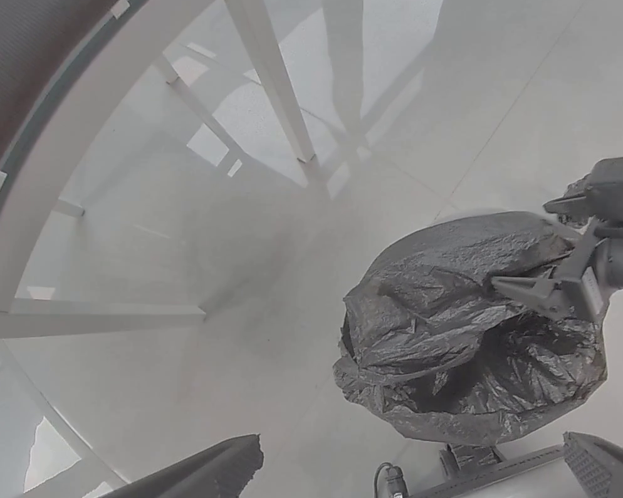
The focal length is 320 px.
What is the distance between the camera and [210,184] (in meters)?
0.594

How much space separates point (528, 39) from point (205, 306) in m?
0.855

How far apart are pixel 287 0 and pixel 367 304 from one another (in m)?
0.730

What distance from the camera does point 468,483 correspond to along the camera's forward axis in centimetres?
27.0

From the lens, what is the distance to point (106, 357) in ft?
1.894

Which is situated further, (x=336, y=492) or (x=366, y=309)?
(x=336, y=492)

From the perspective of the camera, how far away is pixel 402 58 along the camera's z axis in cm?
58.1

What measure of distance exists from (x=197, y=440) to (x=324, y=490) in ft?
0.780

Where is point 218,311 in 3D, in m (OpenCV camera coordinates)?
(-0.159, 0.101, 0.551)

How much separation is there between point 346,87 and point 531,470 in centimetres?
66.5

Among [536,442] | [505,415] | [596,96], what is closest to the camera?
[505,415]

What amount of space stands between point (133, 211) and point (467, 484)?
0.694m

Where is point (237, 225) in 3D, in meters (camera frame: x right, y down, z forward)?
(-0.128, -0.040, 0.571)

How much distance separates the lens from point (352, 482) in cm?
46.2

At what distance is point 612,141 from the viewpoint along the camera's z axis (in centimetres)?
47.6

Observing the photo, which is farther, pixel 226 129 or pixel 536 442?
pixel 226 129

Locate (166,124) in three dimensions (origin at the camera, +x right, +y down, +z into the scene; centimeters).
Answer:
(-29.8, -24.8, 63.7)

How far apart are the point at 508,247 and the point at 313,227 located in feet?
1.126

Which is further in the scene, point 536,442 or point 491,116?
point 491,116

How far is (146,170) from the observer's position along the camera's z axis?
625 millimetres

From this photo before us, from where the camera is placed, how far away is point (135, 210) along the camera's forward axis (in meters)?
0.614

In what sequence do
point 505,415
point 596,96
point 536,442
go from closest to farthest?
1. point 505,415
2. point 536,442
3. point 596,96

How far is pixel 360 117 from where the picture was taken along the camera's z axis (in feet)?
1.870
